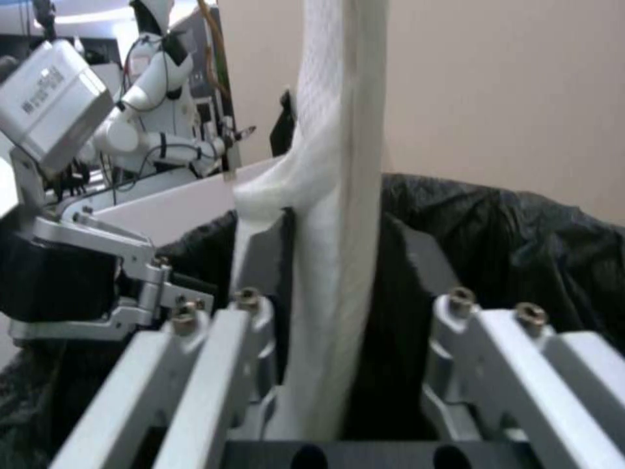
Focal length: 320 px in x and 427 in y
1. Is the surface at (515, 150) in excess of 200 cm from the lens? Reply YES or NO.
NO
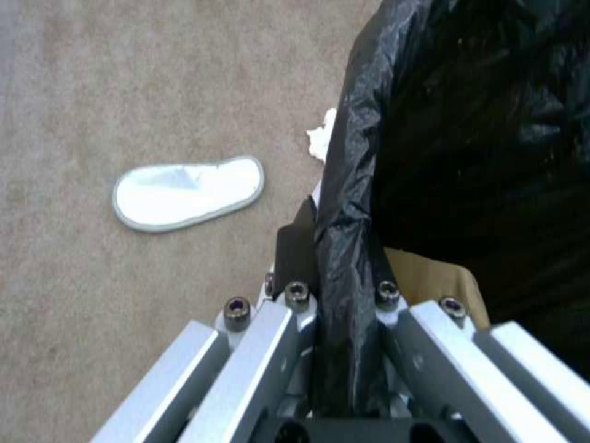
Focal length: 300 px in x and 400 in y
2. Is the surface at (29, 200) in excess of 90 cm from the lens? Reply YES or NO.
NO
